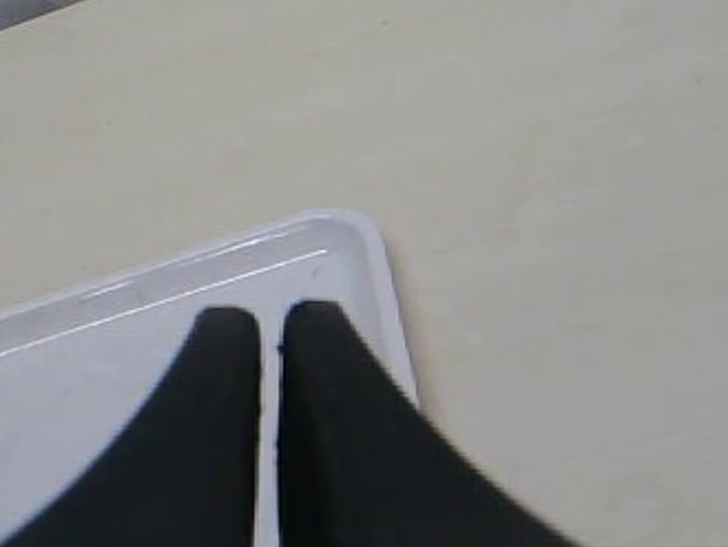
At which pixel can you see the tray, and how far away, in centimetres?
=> x=173, y=289, 44.4 centimetres
